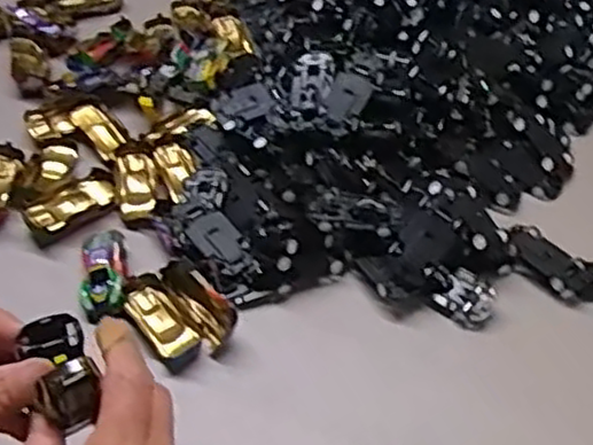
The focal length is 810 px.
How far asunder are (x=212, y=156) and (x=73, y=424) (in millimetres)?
276

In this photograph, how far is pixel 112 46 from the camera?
691 millimetres

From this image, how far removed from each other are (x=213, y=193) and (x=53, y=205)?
0.11 m

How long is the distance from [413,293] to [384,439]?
102mm

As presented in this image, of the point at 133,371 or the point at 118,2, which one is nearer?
the point at 133,371

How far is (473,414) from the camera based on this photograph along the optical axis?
478mm

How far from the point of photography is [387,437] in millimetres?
465

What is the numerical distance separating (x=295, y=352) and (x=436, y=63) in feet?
0.83

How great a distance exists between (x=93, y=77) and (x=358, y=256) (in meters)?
0.27

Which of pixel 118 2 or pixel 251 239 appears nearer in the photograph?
pixel 251 239

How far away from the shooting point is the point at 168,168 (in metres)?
0.60

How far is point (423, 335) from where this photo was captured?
20.46 inches

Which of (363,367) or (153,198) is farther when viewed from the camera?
(153,198)

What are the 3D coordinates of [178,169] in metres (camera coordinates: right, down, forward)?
(-0.088, -0.040, 0.605)

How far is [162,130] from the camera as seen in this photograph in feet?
2.05

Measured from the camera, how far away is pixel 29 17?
0.70m

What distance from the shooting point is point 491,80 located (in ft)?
2.09

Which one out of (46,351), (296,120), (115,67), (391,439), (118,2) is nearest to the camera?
(46,351)

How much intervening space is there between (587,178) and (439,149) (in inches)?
4.74

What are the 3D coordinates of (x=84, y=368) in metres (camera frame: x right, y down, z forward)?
(-0.096, 0.066, 0.369)

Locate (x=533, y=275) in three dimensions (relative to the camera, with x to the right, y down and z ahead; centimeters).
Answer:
(16.3, 3.7, 55.3)

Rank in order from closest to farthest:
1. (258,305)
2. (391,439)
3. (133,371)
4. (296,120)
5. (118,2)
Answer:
1. (133,371)
2. (391,439)
3. (258,305)
4. (296,120)
5. (118,2)

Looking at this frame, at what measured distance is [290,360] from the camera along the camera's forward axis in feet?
1.65
